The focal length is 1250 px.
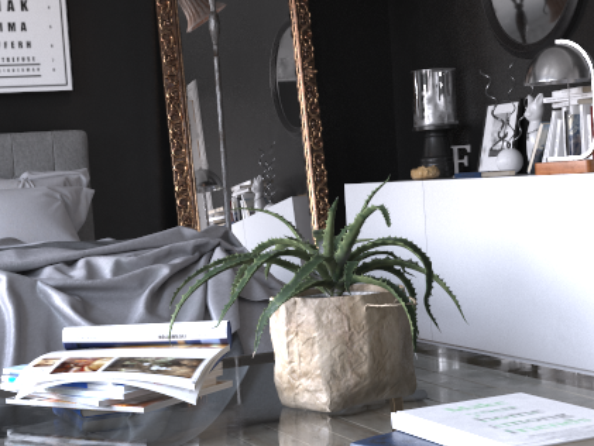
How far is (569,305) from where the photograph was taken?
17.9ft

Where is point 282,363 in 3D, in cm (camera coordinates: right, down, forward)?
(-2, 24, 212)

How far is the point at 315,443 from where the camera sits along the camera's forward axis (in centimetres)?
184

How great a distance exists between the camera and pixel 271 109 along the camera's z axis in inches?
301

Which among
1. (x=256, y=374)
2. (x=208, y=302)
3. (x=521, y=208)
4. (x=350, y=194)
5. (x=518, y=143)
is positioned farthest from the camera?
(x=350, y=194)

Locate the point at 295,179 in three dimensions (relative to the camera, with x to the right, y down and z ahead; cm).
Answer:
(-1, -26, 768)

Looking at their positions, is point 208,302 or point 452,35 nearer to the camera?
point 208,302

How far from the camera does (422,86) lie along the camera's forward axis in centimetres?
720

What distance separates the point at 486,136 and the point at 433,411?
539cm

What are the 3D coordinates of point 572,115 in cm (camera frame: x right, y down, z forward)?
(126, -49, 580)

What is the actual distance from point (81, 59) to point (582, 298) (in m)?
3.37

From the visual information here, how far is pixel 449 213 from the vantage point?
631 centimetres

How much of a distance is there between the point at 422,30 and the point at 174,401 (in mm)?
5873

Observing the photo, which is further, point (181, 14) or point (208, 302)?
point (181, 14)

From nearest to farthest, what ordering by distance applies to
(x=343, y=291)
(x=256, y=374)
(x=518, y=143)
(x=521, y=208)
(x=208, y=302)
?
1. (x=343, y=291)
2. (x=256, y=374)
3. (x=208, y=302)
4. (x=521, y=208)
5. (x=518, y=143)

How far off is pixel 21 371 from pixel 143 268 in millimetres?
2512

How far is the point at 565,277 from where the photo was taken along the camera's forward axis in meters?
5.46

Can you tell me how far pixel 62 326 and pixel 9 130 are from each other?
2898 mm

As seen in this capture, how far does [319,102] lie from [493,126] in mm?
1326

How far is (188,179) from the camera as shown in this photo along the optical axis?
740 cm

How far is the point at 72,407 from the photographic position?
83.7 inches

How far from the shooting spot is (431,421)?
170cm

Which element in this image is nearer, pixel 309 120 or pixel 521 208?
pixel 521 208
